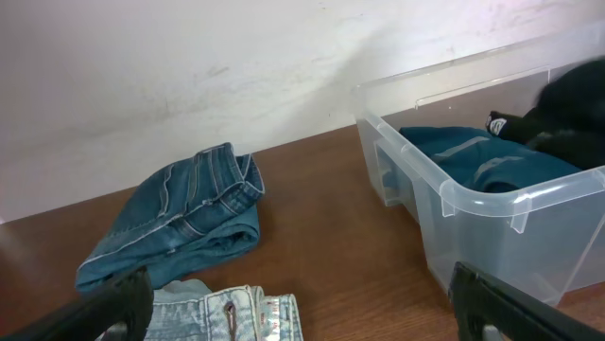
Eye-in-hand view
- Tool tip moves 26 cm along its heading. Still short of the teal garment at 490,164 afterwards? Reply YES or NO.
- NO
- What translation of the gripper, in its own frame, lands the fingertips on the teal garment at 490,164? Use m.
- Go 0.170 m right, 0.045 m down and 0.182 m forward.
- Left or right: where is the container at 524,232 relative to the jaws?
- Right, no doubt.
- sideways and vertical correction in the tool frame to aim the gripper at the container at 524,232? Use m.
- To center the container at 524,232 on the tool axis, the gripper moves 0.133 m right and 0.041 m down.
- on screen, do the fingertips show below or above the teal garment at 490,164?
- In the image, the fingertips are below the teal garment at 490,164.
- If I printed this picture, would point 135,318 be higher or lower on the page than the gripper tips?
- In the picture, point 135,318 appears lower than the gripper tips.
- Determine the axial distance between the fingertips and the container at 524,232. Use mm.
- Still 78 mm.
